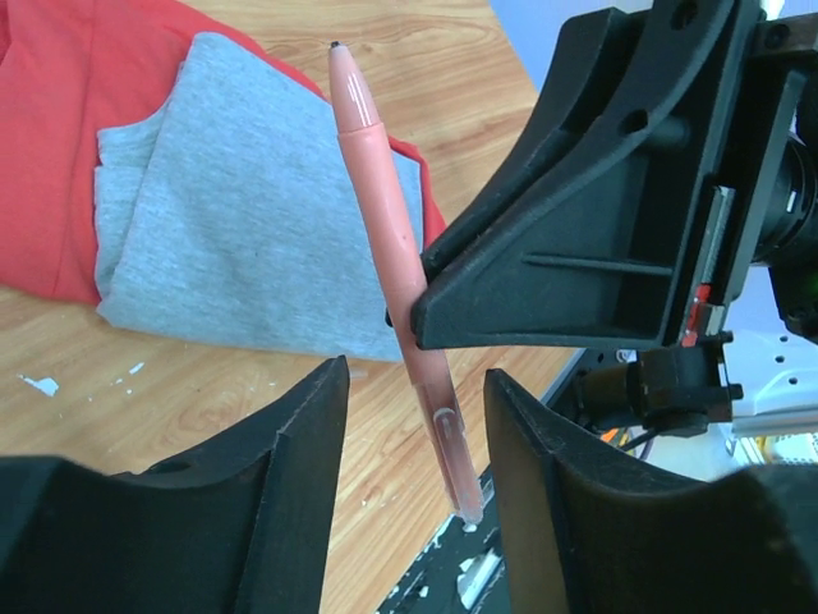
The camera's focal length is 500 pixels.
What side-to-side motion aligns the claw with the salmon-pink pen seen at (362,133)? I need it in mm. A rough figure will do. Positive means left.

11

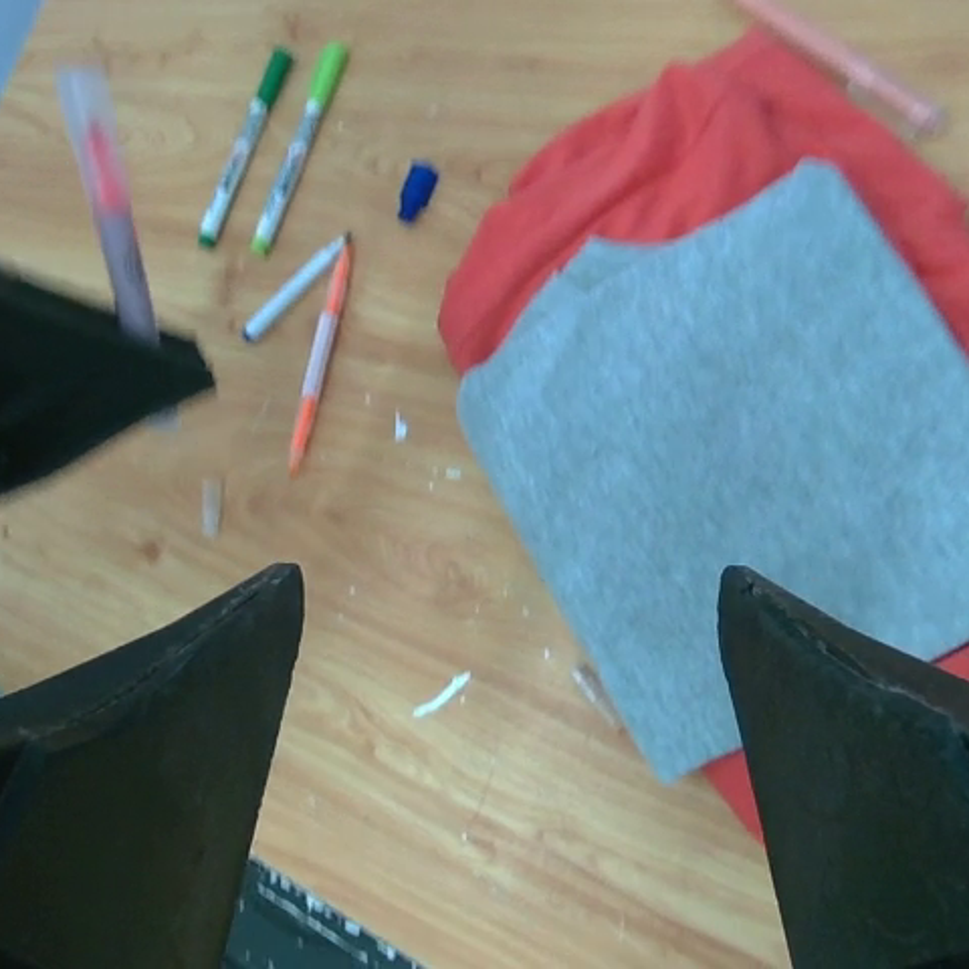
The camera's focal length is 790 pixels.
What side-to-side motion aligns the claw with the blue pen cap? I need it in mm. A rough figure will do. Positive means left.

46

